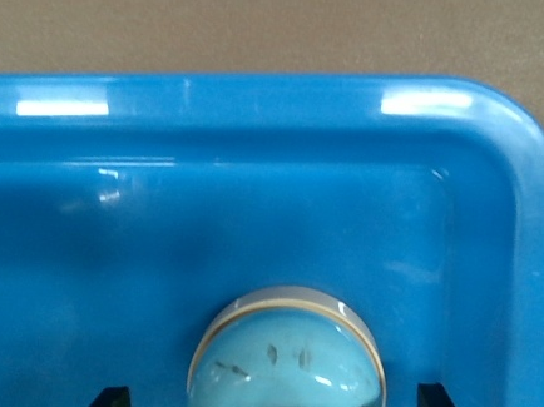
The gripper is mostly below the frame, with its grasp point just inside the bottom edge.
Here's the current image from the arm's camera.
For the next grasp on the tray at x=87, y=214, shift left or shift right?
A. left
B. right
A
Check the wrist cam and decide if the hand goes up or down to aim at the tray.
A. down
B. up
B
